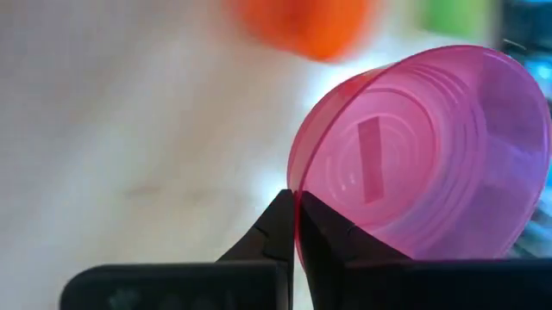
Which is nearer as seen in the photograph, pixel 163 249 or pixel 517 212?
pixel 517 212

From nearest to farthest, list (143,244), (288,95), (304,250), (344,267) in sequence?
1. (344,267)
2. (304,250)
3. (143,244)
4. (288,95)

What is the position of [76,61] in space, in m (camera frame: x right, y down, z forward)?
(-0.096, -0.046, 0.135)

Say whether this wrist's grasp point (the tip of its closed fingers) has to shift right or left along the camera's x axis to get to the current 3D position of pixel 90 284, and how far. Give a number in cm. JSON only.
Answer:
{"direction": "left", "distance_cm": 3.4}

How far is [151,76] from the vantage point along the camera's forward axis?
158 millimetres

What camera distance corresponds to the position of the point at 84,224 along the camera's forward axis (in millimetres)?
160

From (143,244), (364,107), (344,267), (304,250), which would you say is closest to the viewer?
(344,267)

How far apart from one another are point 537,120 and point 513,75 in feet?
0.09

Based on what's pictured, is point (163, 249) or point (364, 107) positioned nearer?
point (364, 107)

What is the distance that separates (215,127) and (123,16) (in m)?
0.08

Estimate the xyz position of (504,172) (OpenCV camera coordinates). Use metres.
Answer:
(0.117, 0.008, 0.142)

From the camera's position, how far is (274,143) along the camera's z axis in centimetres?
23.3

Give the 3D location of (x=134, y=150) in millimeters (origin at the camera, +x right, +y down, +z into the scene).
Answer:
(-83, -4, 165)

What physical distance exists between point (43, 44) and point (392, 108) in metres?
0.16

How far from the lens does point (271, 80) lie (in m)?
0.21

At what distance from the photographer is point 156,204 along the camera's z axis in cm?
18.4

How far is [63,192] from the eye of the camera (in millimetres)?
149

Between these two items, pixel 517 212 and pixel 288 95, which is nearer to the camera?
pixel 517 212

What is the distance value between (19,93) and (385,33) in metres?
0.29

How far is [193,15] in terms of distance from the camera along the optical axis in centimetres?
16.4

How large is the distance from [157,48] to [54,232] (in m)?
0.12

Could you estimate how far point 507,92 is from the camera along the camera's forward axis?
0.422 feet

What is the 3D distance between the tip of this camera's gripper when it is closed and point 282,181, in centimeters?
14.2

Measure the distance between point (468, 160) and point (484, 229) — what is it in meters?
0.04

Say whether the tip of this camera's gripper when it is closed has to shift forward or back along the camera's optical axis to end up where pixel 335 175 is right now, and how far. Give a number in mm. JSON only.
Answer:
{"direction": "forward", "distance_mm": 30}

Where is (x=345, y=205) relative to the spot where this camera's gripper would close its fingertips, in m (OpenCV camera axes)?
(0.025, 0.007, 0.035)

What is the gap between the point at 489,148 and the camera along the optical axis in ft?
0.47
